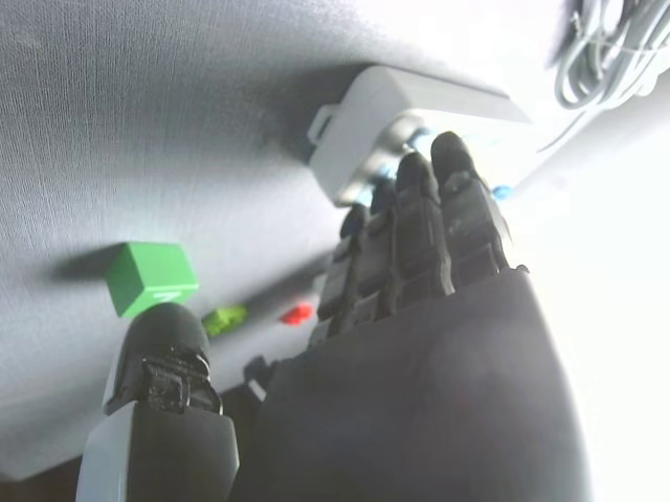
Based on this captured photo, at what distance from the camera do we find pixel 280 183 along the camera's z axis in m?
0.188

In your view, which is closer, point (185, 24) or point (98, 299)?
point (185, 24)

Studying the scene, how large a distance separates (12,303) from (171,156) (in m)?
0.112

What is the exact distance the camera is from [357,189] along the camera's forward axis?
171mm

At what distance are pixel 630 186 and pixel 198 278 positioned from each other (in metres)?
0.501

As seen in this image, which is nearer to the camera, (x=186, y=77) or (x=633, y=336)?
(x=186, y=77)

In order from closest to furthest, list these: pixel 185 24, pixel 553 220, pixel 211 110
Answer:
1. pixel 185 24
2. pixel 211 110
3. pixel 553 220

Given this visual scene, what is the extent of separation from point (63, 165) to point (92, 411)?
1.160 ft

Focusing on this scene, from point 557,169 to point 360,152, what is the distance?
15.10 inches

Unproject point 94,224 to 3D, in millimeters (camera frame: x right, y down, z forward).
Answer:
(-112, -16, 145)

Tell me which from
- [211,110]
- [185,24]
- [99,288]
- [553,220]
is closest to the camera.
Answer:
[185,24]

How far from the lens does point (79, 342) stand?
0.220 meters

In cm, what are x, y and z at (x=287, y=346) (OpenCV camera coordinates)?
(-11.8, 15.1, 59.5)

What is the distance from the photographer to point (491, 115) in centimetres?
19.1

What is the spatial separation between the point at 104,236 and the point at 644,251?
589 mm

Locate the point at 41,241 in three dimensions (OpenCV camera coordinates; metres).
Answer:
(-0.128, -0.008, 0.137)

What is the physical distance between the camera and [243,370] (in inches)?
22.33

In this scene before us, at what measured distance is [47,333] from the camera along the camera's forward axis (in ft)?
0.635

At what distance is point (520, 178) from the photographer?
0.434 metres

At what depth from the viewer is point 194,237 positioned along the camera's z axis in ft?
0.622

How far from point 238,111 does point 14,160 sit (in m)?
0.074

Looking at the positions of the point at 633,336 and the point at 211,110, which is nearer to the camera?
the point at 211,110

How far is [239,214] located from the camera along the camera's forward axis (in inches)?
7.60
